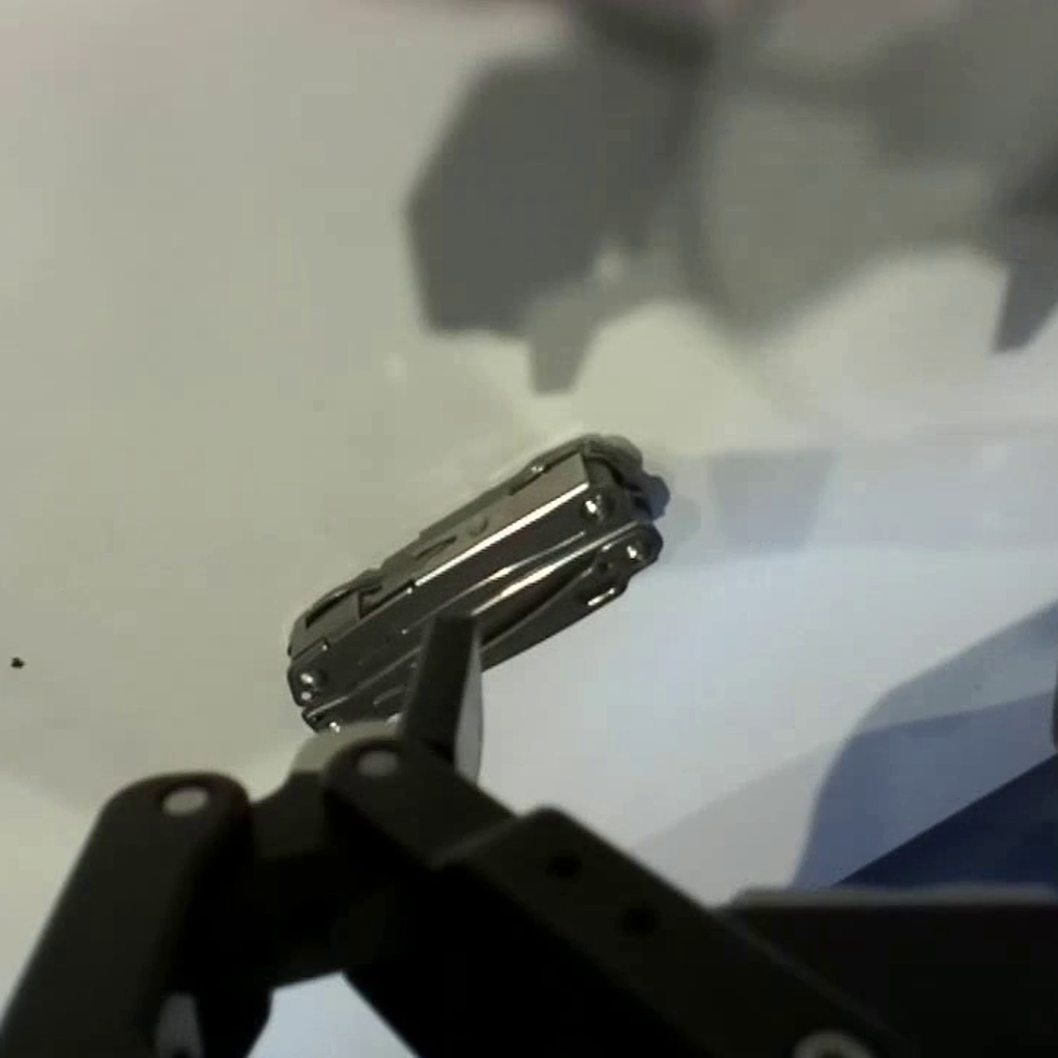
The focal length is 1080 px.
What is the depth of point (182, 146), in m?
0.179
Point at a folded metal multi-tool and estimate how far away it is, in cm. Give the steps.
Position in the image: (472, 581)
Opposite edges: (299, 707), (656, 475)
Apparent size = √((656 − 299)² + (707 − 475)²) = 426 px
Actual size ≈ 9.7 cm
Depth = focal length × actual size / apparent size = 1080 × 9.7 / 426 = 24.6 cm
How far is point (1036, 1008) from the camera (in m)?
0.084
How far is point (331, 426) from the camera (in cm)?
22.2
